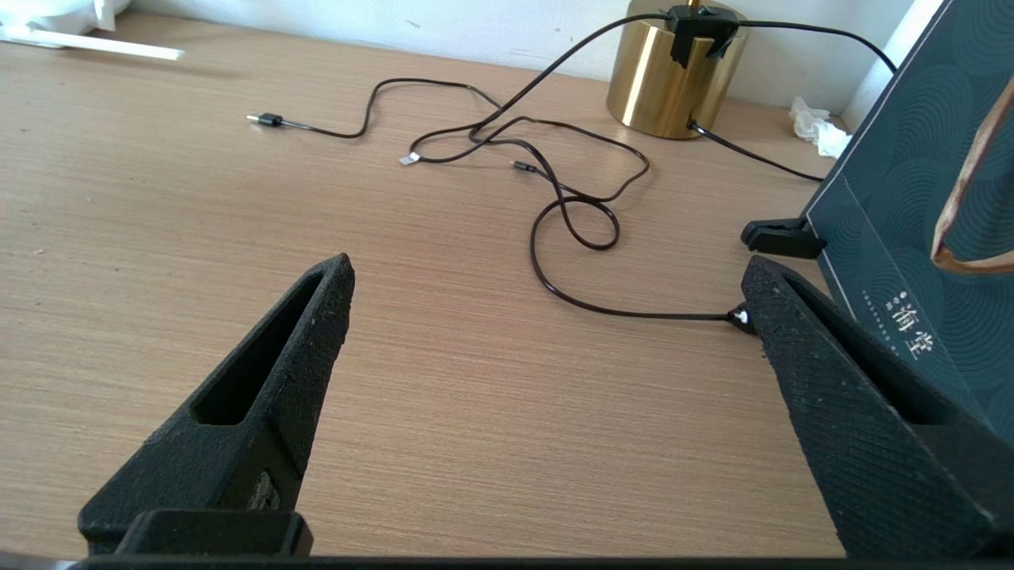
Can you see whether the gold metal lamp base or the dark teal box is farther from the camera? gold metal lamp base
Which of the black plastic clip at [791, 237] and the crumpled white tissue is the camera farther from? crumpled white tissue
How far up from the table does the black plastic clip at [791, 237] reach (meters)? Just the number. 0.019
